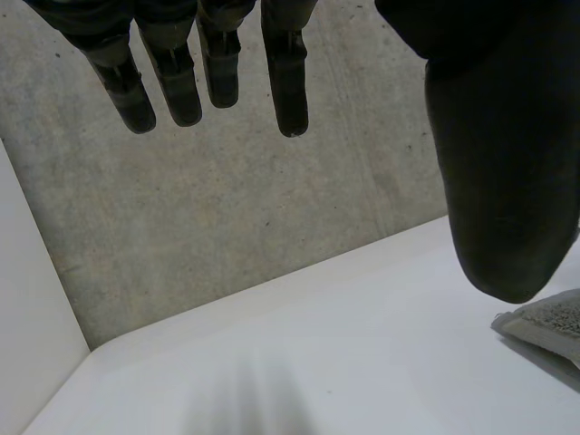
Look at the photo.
<question>Which of these two is further from the camera: the spot at pixel (139, 218), the spot at pixel (223, 339)?</question>
<answer>The spot at pixel (139, 218)</answer>
<question>Find the distance between the spot at pixel (326, 125) and the camera. [meters] Round it.</question>
<answer>Around 0.65 meters</answer>
<question>Does the spot at pixel (175, 251) appear deeper in the image than the spot at pixel (108, 419)?</question>
<answer>Yes</answer>
